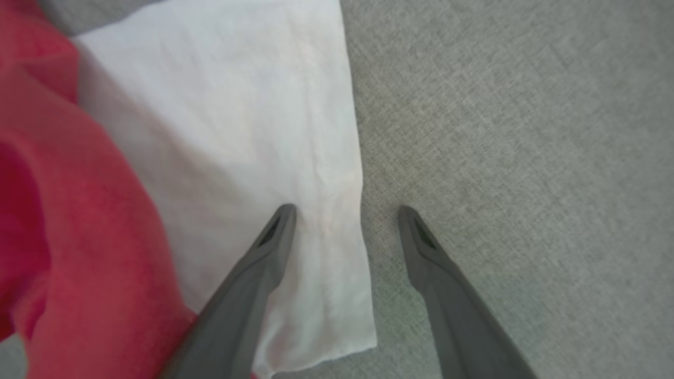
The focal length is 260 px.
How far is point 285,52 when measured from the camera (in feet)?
0.311

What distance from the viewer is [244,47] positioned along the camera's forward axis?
0.095 m

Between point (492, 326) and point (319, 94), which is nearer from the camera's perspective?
point (492, 326)

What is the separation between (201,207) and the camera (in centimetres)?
10.4

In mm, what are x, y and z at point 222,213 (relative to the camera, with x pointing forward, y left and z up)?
(104, 46, -10)

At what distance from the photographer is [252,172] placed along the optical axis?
0.101 meters

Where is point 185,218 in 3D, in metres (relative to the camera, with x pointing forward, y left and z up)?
(0.103, 0.061, -0.012)

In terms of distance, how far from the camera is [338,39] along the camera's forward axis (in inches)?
3.75

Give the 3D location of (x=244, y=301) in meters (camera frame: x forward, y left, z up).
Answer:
(0.067, 0.024, -0.029)

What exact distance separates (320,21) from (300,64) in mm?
17

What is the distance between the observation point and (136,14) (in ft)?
0.309

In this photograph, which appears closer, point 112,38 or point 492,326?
point 492,326

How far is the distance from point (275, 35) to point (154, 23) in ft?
0.153

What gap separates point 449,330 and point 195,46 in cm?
12.3

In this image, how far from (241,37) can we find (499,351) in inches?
4.80

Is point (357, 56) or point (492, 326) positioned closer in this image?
point (492, 326)

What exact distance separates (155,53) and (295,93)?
2.16 inches

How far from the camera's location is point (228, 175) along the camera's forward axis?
100 mm

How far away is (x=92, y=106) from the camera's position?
0.320ft

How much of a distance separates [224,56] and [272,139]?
0.035 m

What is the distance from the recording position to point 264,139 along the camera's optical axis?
0.326 ft
